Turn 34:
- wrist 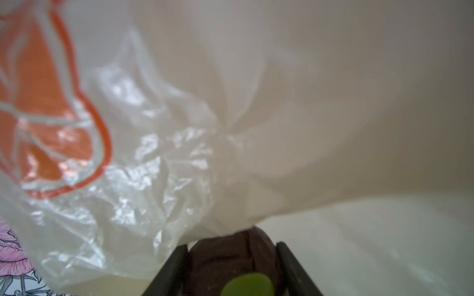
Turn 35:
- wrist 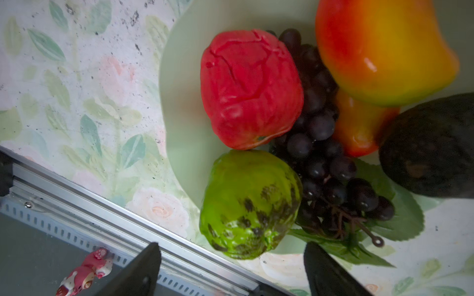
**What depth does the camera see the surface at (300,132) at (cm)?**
Around 12.5 centimeters.

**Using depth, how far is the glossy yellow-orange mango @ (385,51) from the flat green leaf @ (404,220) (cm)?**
Around 11.9 centimeters.

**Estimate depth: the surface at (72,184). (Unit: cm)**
Around 23.6 centimeters.

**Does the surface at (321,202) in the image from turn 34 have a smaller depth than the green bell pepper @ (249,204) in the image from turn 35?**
No.

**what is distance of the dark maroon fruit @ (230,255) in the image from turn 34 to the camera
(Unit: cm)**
Around 7.4 centimeters.

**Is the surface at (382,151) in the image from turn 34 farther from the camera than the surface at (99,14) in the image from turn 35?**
No.

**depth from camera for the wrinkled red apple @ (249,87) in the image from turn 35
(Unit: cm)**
Around 8.5 centimeters.

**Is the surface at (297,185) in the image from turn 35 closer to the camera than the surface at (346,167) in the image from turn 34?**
Yes.

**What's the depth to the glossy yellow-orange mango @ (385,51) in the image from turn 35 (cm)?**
Around 7.8 centimeters.

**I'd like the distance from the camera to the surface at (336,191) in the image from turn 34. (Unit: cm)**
Around 14.7 centimeters.

